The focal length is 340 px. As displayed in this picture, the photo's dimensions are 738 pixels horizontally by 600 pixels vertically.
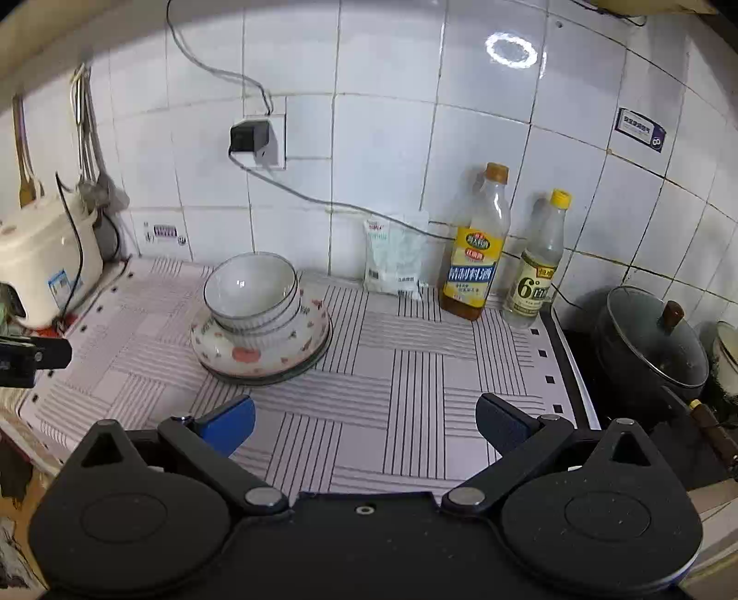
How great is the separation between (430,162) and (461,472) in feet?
1.49

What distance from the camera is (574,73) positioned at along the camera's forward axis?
357 millimetres

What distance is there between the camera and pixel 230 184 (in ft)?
1.83

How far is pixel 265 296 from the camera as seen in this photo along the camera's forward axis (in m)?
0.46

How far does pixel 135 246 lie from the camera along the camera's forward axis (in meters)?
0.66

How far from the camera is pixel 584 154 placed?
443 millimetres

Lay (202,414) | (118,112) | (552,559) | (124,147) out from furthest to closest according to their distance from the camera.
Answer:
(124,147) > (118,112) > (202,414) > (552,559)

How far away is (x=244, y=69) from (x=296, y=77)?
0.09m

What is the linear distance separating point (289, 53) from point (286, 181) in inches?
8.91

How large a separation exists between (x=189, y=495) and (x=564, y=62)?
0.62 meters

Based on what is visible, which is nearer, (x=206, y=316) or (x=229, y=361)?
(x=229, y=361)

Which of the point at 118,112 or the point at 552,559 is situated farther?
the point at 118,112

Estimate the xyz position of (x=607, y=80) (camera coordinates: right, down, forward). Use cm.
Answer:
(39.2, -38.6, 34.6)

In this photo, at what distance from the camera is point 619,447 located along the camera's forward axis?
70 mm

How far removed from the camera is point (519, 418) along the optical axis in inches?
3.91

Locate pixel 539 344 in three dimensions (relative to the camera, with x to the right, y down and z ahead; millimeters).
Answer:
(308, 44, 553)

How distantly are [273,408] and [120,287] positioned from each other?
46.5 centimetres

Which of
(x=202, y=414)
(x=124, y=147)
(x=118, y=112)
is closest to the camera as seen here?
(x=202, y=414)

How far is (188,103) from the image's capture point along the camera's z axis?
452 millimetres

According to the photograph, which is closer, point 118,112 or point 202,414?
point 202,414

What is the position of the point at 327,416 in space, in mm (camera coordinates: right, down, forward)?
(-48, 122, 426)

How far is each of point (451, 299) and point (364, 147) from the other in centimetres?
29.4

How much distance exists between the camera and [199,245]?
64.8 cm
